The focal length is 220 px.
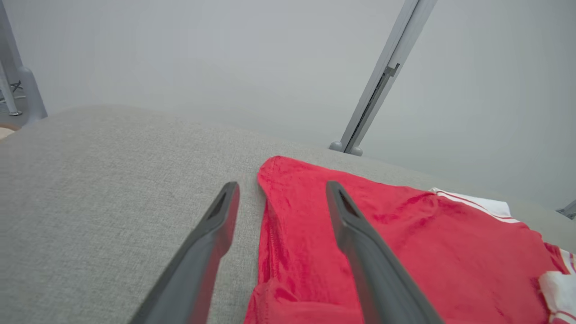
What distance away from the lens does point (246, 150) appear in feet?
1.016

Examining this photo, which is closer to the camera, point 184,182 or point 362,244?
point 362,244

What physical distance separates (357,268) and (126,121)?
0.361 meters

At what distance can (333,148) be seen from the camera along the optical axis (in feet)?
2.427

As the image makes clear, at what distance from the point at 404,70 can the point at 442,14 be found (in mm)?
146

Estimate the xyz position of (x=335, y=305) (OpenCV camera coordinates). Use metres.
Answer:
(0.032, 0.092, 0.149)

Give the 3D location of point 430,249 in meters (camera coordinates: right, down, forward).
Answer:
(0.147, 0.081, 0.225)

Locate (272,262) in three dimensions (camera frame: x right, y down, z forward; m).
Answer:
(-0.013, 0.071, 0.172)

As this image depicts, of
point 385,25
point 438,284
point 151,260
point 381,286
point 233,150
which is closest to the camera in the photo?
point 381,286

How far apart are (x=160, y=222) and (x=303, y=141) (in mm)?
587

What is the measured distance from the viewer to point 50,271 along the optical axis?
0.440ft

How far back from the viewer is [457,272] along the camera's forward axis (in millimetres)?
209

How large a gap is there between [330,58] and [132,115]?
485 mm

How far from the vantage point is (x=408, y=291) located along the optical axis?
2.20 inches

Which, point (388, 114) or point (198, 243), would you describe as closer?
point (198, 243)

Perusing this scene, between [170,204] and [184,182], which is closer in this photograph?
[170,204]

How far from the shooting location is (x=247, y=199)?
22.8 centimetres

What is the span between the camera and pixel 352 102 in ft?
2.151

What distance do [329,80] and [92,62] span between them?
2.186 feet

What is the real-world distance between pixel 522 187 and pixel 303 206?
1090 millimetres

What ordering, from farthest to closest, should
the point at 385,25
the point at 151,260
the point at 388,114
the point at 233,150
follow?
the point at 388,114 → the point at 385,25 → the point at 233,150 → the point at 151,260

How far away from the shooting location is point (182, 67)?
598 mm

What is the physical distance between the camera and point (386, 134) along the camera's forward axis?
71.2 cm
